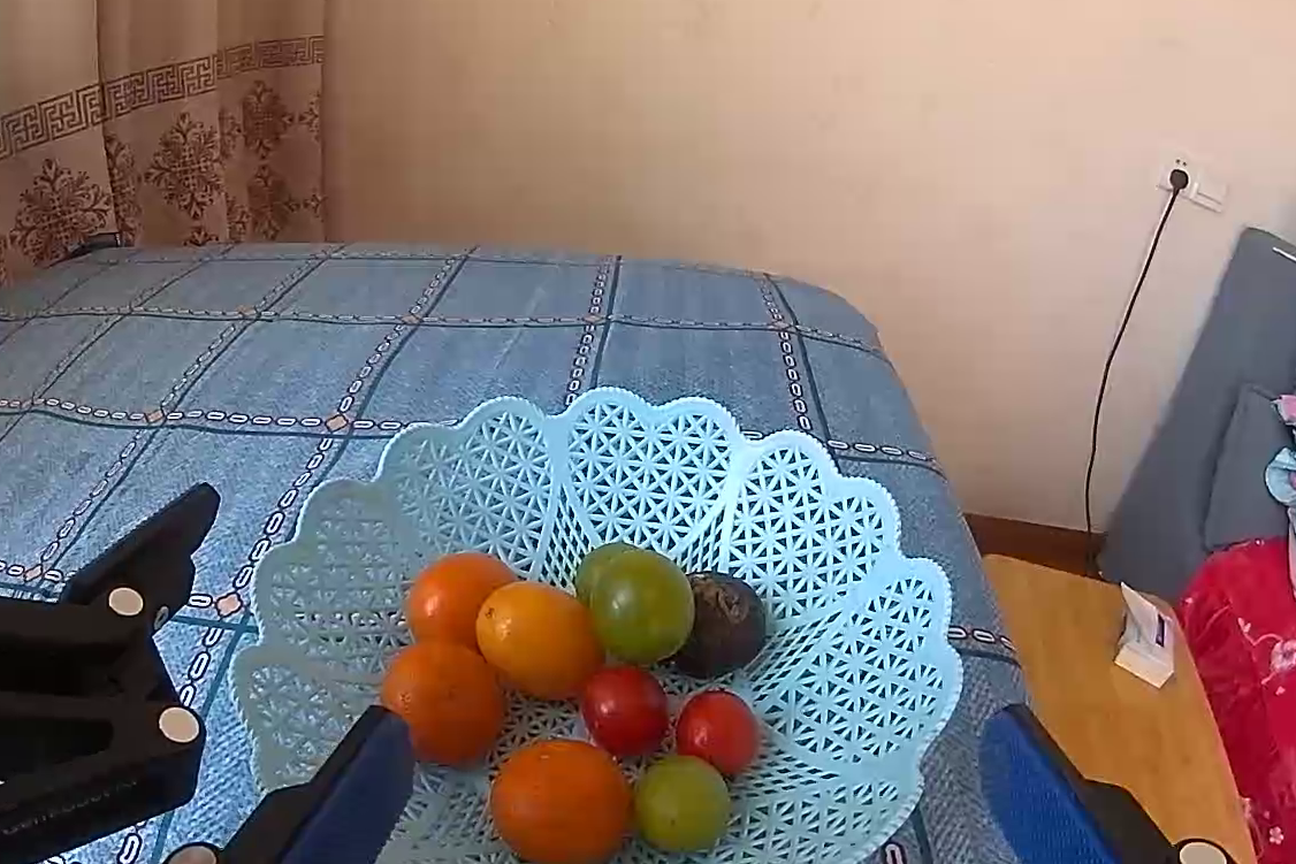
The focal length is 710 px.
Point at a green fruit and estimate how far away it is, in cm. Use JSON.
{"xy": [683, 797], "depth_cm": 17.7}
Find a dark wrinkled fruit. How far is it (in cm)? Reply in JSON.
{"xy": [727, 636], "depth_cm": 23.2}
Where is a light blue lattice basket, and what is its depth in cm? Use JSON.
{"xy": [855, 683], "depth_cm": 21.8}
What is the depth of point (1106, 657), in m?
0.892
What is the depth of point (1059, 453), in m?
1.360
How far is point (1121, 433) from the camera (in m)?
1.313
